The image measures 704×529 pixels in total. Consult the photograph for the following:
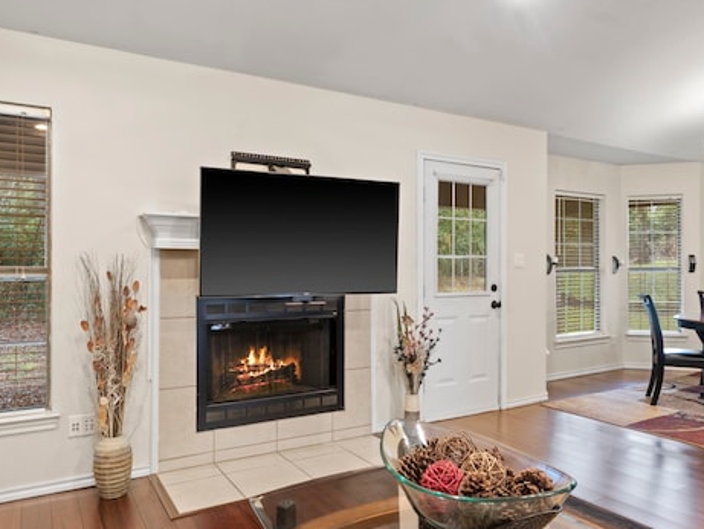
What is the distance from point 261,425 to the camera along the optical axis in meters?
3.56

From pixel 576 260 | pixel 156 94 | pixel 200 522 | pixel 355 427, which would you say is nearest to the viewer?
pixel 200 522

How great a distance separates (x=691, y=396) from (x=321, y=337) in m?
3.67

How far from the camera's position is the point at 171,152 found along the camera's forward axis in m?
3.25

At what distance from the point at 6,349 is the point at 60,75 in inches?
58.8

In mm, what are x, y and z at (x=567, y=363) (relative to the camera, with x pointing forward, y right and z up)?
(6075, 2413, -1103)

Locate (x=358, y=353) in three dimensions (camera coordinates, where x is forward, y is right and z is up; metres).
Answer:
(3.91, 0.04, -0.64)

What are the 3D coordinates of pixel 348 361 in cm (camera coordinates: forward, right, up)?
(387, -2, -69)

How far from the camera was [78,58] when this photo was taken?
118 inches

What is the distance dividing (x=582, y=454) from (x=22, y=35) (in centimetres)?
413

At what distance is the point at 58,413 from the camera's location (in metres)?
2.95

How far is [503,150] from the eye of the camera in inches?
184

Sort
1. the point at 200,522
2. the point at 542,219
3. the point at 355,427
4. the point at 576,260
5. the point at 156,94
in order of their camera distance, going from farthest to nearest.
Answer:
the point at 576,260 → the point at 542,219 → the point at 355,427 → the point at 156,94 → the point at 200,522

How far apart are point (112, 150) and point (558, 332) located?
4981 mm

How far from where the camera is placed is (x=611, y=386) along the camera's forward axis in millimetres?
5564

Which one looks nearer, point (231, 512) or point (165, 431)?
point (231, 512)

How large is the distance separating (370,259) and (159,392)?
1487 mm

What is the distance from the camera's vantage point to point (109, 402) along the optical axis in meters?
2.91

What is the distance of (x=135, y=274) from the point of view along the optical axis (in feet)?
10.3

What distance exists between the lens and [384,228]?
339 centimetres

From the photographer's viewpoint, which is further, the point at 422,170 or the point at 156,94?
the point at 422,170

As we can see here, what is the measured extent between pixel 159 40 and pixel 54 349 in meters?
1.80

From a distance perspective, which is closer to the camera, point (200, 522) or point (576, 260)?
point (200, 522)
